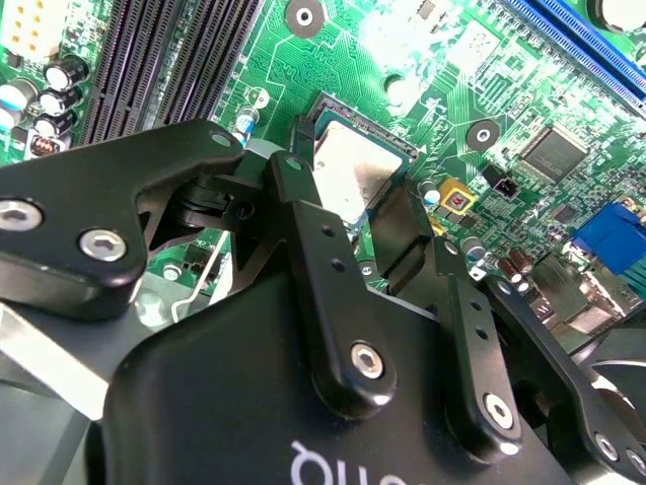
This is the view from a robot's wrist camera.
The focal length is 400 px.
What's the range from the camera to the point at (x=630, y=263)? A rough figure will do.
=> 6 inches.
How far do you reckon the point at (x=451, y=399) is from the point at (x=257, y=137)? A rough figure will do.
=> 4 inches.
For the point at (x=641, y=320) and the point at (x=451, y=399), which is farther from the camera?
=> The point at (x=641, y=320).
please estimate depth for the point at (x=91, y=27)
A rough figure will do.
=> 5 inches.
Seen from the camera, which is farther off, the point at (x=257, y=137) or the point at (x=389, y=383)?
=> The point at (x=257, y=137).
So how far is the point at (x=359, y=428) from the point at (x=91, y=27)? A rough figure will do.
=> 5 inches.
